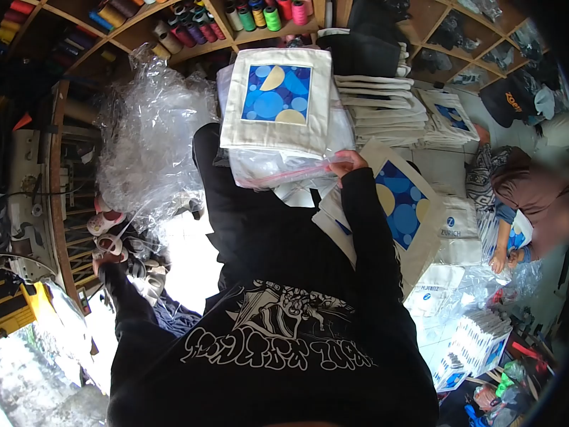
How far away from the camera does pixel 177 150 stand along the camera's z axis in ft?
2.124

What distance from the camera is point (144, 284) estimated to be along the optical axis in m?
1.106

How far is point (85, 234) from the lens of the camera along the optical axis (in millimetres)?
847

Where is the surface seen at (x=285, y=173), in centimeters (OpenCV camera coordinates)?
(0.4, -9.3, 50.2)

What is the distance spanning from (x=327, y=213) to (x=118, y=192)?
80.4 cm

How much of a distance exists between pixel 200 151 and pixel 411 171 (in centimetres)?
53.2

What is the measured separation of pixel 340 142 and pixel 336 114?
6.7 centimetres

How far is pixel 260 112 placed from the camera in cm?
47.1

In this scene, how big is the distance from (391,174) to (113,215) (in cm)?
111.4

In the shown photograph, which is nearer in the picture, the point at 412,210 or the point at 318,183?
the point at 412,210

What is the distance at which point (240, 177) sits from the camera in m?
0.485

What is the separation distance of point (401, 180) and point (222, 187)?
1.388 feet

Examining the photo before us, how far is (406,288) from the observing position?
404mm

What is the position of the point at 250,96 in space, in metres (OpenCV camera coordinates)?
(-0.075, -0.285, 0.473)

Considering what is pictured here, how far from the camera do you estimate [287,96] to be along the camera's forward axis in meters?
0.457

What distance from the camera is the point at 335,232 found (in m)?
0.449

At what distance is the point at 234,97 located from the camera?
47.5cm

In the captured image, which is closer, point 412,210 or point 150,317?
point 150,317

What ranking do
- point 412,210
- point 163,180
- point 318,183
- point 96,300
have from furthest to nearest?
point 96,300 → point 318,183 → point 163,180 → point 412,210

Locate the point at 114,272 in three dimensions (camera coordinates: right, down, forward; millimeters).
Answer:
(-426, 153, 416)

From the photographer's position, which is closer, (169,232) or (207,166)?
(207,166)

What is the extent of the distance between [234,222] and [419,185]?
0.452 metres

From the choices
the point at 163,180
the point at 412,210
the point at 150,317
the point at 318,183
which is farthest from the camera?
the point at 318,183
